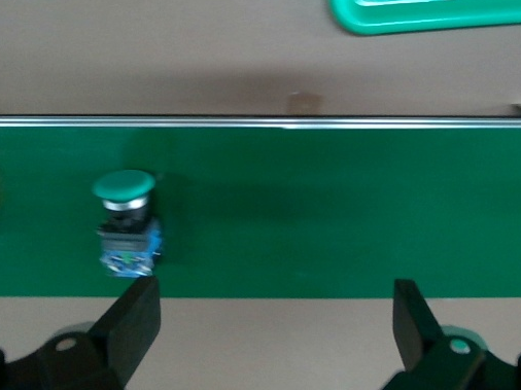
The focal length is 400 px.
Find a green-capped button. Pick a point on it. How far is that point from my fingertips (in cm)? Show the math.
Where the fingertips would meet: at (280, 289), depth: about 16.4 cm
Green-capped button: at (122, 186), depth: about 28.3 cm
Forward = object depth - fingertip depth = 28.3 - 16.4 = 11.9 cm
Right of the fingertips: about -12.1 cm
Down from the fingertips: about -3.0 cm
Total distance = sqrt(forward^2 + right^2 + down^2) = sqrt(11.9^2 + (-12.1)^2 + (-3.0)^2) = 17.2 cm
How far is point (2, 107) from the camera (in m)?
0.353
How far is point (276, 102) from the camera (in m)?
0.352
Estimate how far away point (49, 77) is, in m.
0.345
